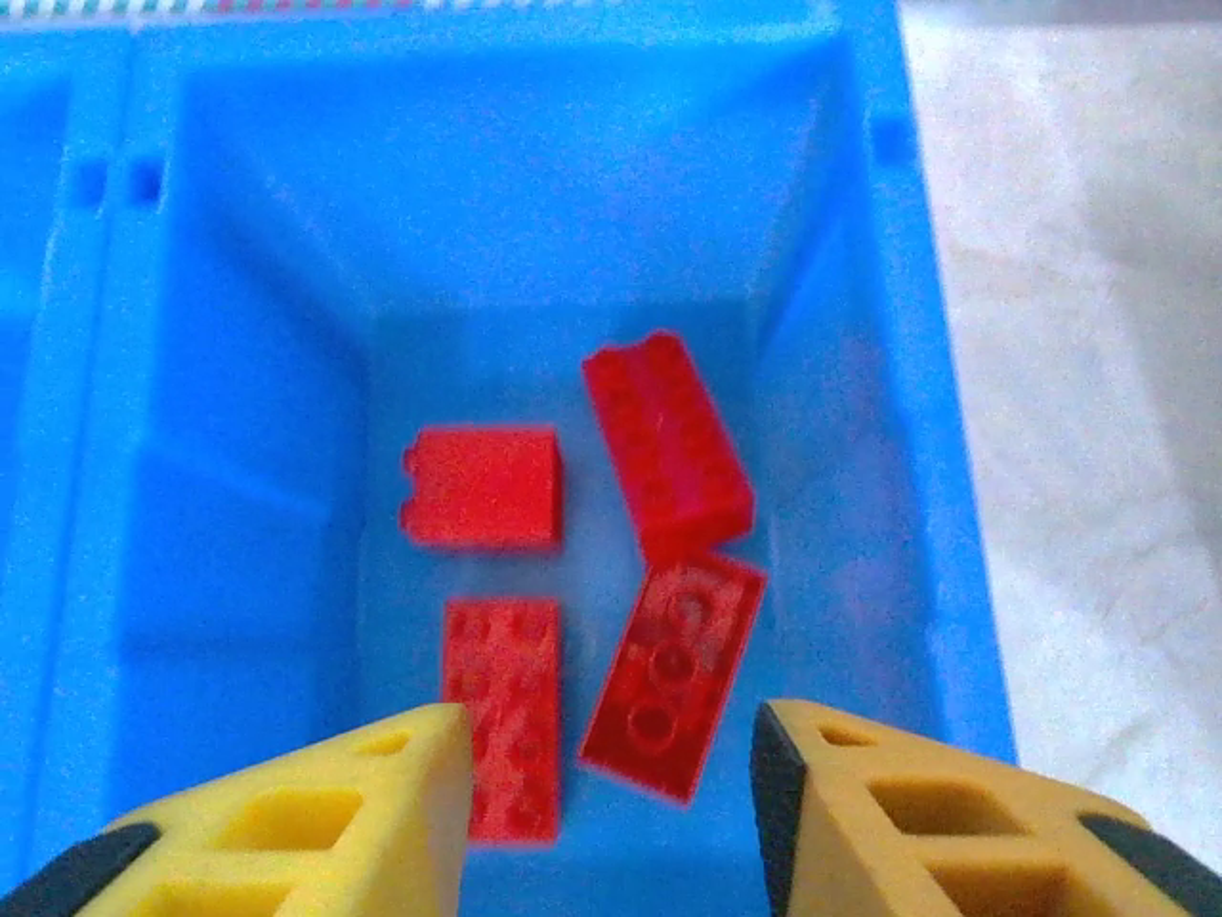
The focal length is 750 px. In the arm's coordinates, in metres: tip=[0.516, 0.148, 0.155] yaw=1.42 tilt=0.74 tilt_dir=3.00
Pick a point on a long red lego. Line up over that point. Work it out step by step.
Long red lego: pixel (694, 616)
Going straight down, the gripper lands at: (616, 709)
Gap right in the picture ≈ 0.022 m
Gap up in the picture ≈ 0.025 m
Picture right, in the arm's axes = (cos(yaw), sin(yaw)) = (cos(1.42), sin(1.42)) = (0.150, 0.989)
Picture up, in the arm's axes = (-sin(yaw), cos(yaw)) = (-0.989, 0.150)
Move = gap right × picture right + gap up × picture up = 0.022 × (0.150, 0.989) + 0.025 × (-0.989, 0.150) = (-0.021, 0.026) m
Goal = tip + move = (0.516, 0.148) + (-0.021, 0.026) = (0.495, 0.174) m
Length of the move = √((-0.021)² + 0.026²) = 0.033 m
Lined up before the move (within 0.02 m)? 0.033 ≥ 0.02, so no
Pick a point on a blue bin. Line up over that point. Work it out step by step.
Blue bin: pixel (384, 224)
Going straight down, the gripper lands at: (616, 709)
Gap right in the picture ≈ -0.062 m
Gap up in the picture ≈ 0.127 m
Picture right, in the arm's axes = (cos(yaw), sin(yaw)) = (cos(1.42), sin(1.42)) = (0.150, 0.989)
Picture up, in the arm's axes = (-sin(yaw), cos(yaw)) = (-0.989, 0.150)
Move = gap right × picture right + gap up × picture up = -0.062 × (0.150, 0.989) + 0.127 × (-0.989, 0.150) = (-0.135, -0.042) m
Goal = tip + move = (0.516, 0.148) + (-0.135, -0.042) = (0.381, 0.106) m
Length of the move = √((-0.135)² + (-0.042)²) = 0.141 m
Lined up before the move (within 0.02 m)? 0.141 ≥ 0.02, so no
